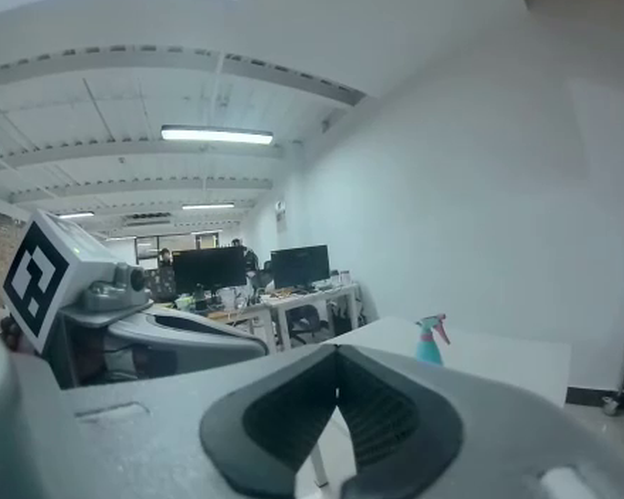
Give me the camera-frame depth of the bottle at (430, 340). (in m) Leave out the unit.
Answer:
0.4
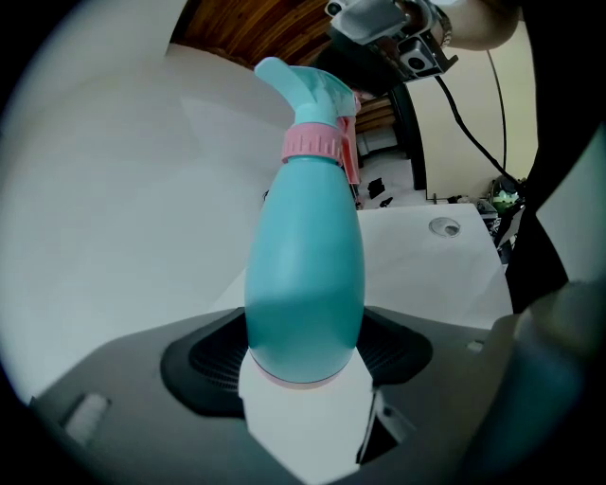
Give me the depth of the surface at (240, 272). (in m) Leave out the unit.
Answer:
1.1
